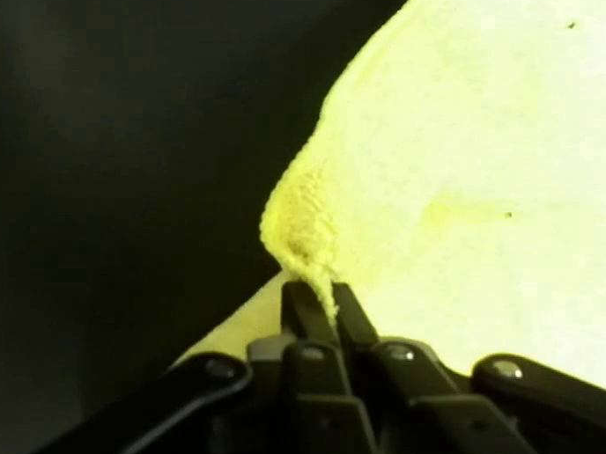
farther one between the point at (38, 291) and the point at (533, 395) ... The point at (38, 291)
farther from camera (the point at (217, 379) vs the point at (12, 23)) ... The point at (12, 23)
the point at (114, 406) distance to camera ... 0.106 m
the point at (206, 401) observed depth ... 0.110 m
the point at (38, 181) distance from viewpoint ... 0.250 m
the point at (217, 379) ↔ the point at (114, 406) distance ... 0.020 m
